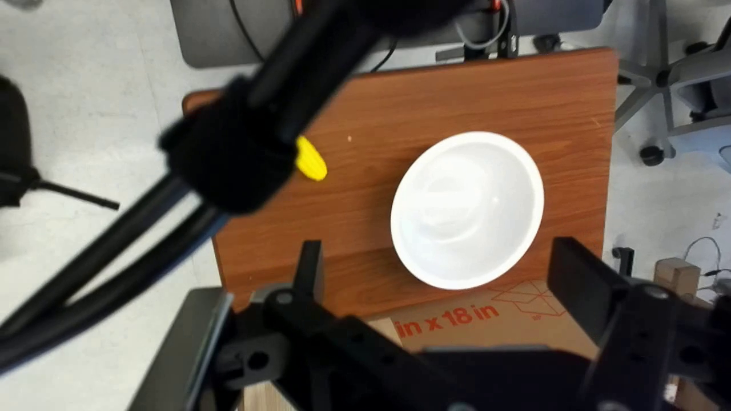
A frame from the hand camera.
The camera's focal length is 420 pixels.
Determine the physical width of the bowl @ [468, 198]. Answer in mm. Side to side, the width of the bowl @ [468, 198] is about 207 millimetres.
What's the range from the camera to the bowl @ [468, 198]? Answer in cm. The bowl @ [468, 198] is at a depth of 58.2 centimetres.
